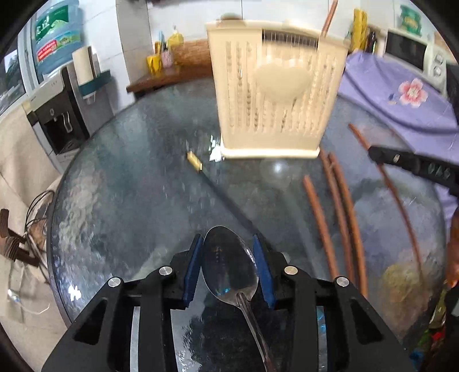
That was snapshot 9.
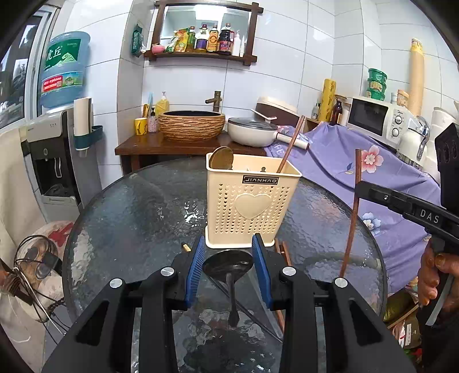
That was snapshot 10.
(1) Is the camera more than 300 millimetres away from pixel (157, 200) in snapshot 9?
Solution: No.
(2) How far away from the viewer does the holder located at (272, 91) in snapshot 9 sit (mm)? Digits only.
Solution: 147
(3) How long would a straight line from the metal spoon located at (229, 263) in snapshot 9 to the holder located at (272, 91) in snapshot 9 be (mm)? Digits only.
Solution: 156
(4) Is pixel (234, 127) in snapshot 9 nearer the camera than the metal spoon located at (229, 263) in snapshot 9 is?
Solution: No.
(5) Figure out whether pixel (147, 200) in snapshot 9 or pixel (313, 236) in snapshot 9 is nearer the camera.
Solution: pixel (313, 236) in snapshot 9
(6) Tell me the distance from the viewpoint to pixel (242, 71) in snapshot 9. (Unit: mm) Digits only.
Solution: 132
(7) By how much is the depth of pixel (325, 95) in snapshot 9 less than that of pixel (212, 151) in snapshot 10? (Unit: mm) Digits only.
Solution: 693
